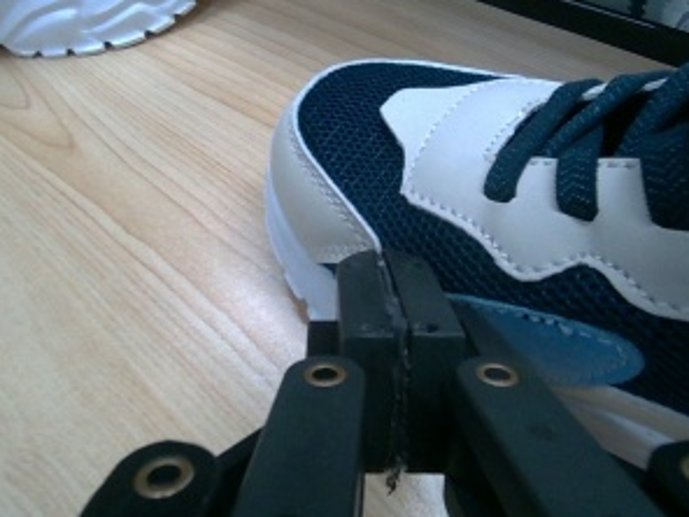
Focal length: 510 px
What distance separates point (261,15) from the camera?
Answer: approx. 9.8 inches
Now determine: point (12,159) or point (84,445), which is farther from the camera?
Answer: point (12,159)
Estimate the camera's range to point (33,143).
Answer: approx. 7.9 inches
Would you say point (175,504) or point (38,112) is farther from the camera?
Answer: point (38,112)
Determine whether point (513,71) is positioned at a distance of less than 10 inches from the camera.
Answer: yes
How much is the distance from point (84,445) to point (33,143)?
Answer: approx. 5.2 inches
